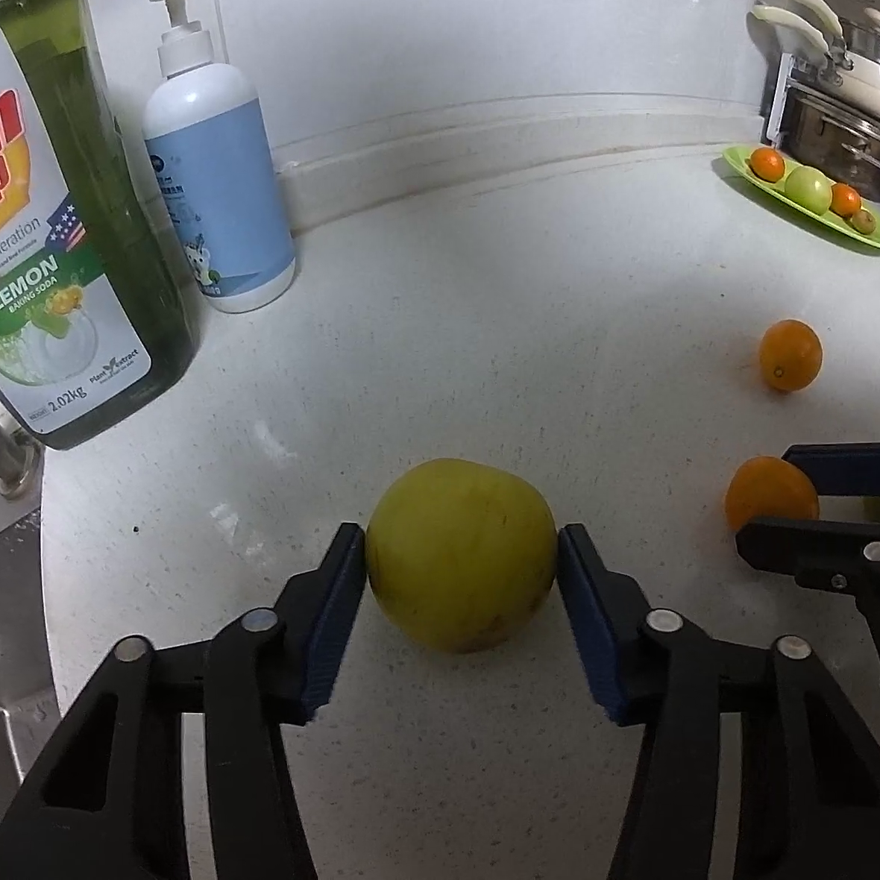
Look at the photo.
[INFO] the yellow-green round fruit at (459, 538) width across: 5cm
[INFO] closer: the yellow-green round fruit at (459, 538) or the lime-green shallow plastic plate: the yellow-green round fruit
